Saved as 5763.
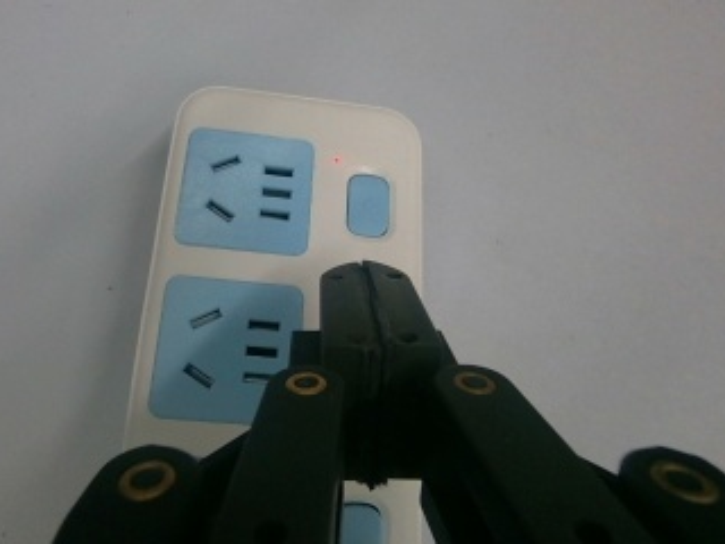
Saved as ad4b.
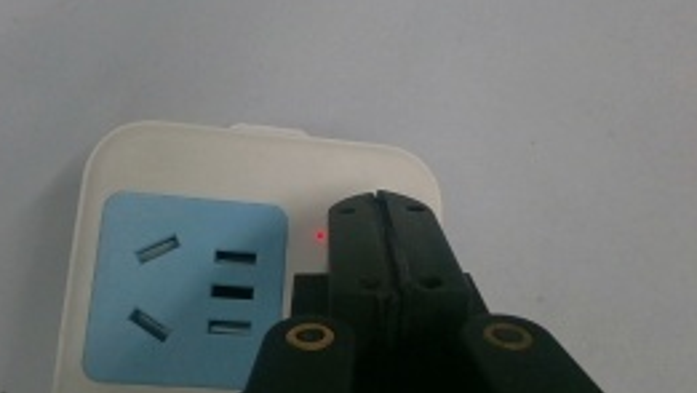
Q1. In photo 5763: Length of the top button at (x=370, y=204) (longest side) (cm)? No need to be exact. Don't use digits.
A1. two centimetres

